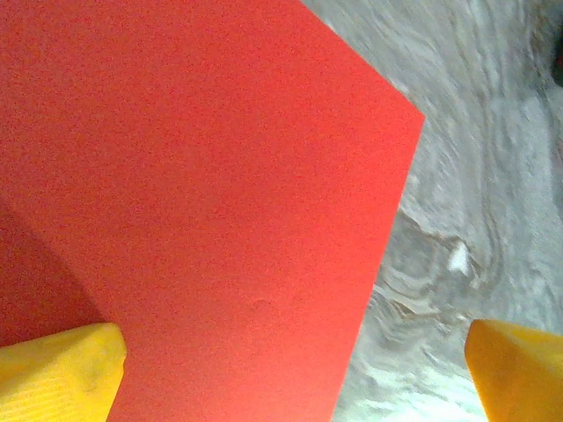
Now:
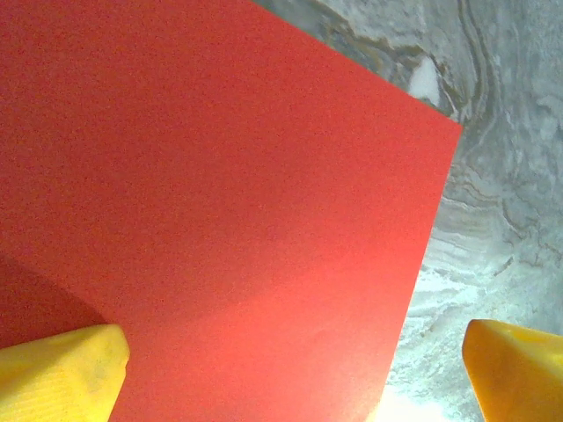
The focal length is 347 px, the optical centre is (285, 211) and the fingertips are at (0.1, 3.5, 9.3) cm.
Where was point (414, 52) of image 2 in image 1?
[454, 239]
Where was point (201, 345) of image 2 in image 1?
out of view
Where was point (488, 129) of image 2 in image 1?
[496, 288]
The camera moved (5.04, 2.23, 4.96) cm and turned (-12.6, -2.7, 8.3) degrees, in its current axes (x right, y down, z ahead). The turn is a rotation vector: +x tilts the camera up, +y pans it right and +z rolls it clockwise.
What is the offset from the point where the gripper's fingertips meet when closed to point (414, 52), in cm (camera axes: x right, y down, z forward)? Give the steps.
In image 1: (454, 239)
Lens distortion: small
Without the rotation = (454, 239) rotated by (12.6, 2.7, -8.3) degrees = (474, 135)
Shift in y = 135 - 52 = 83 px
Pixels from centre = 135 - 211 = -76 px
Depth = (focal length * move down - pixels from centre * move ahead) / shift = (347 * 2.23 - (-76) * 4.96) / 83 = (773.81 - (-376.96)) / 83 = 1150.77 / 83 = 13.9 cm
Right of the camera = (x - centre x) * depth / focal length = (414 - 285) * 13.9 / 347 = 5.2 cm
Down from the camera = (y - centre y) * depth / focal length = (52 - 211) * 13.9 / 347 = -6.4 cm
Offset = (right, down, depth) - fingertips = (5.2, -6.4, 13.9) - (0.1, 3.5, 9.3) = (5.1, -9.9, 4.6) cm
Between the fingers? no
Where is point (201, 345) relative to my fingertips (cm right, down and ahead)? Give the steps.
In image 1: out of view, so can't triangulate
Depth ≈ 10.8 cm
Right of the camera = (x - centre x) * depth / focal length = (201 - 285) * 10.8 / 347 = -2.6 cm
Down from the camera = (y - centre y) * depth / focal length = (345 - 211) * 10.8 / 347 = 4.2 cm
Offset = (right, down, depth) - fingertips = (-2.6, 4.2, 10.8) - (0.1, 3.5, 9.3) = (-2.7, 0.7, 1.5) cm
Between the fingers? maybe
